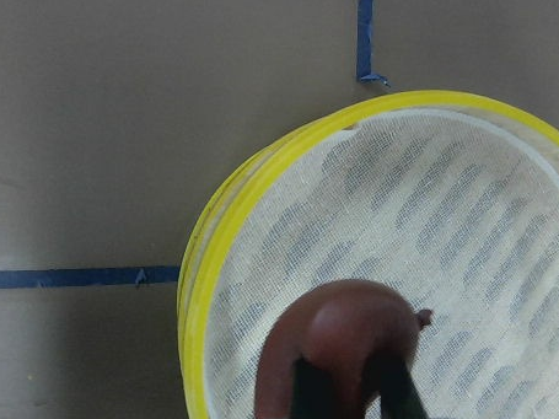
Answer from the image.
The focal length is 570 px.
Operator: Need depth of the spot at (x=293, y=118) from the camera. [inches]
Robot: 14.1
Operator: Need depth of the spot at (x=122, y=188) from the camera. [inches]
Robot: 13.5
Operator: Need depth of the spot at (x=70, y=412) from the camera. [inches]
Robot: 13.6
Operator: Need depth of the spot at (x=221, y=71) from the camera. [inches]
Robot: 13.7
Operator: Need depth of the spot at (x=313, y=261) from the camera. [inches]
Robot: 10.8
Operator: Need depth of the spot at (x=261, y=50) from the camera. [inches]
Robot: 13.8
